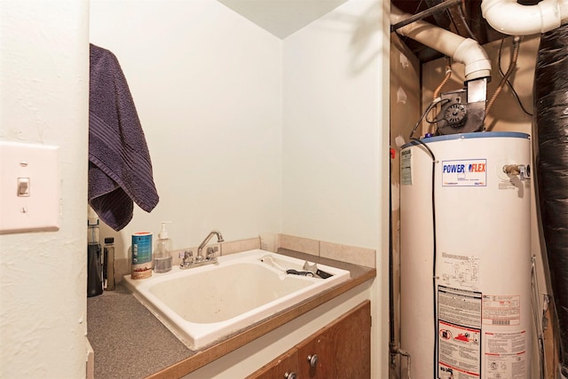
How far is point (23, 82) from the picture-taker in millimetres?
311

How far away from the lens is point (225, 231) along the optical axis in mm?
1305

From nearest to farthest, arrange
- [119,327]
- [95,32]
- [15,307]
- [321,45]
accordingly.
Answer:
[15,307] → [119,327] → [95,32] → [321,45]

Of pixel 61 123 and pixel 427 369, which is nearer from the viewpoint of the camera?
pixel 61 123

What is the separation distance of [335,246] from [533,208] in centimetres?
103

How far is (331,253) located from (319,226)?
15 cm

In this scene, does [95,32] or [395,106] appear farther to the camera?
[395,106]

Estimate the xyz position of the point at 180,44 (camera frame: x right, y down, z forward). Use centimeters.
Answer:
(-45, -63, 114)

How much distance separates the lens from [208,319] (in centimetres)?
101

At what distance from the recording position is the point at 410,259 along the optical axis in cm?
121

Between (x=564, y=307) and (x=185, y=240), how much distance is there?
1.55 m

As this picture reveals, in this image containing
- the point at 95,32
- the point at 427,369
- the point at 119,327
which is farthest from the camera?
the point at 427,369

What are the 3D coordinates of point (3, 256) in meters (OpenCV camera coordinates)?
(-0.32, 0.08, 0.29)

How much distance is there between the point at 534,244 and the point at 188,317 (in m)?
1.65

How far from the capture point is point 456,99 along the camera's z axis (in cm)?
118

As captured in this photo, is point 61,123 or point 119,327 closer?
point 61,123

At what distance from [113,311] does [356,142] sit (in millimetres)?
1113

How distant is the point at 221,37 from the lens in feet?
4.23

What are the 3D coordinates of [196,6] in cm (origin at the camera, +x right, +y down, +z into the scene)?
(-40, -84, 119)

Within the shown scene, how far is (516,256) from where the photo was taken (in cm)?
100

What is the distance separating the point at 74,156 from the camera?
1.17ft

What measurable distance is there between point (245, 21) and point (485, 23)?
1.29 m

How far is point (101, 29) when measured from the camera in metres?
0.93
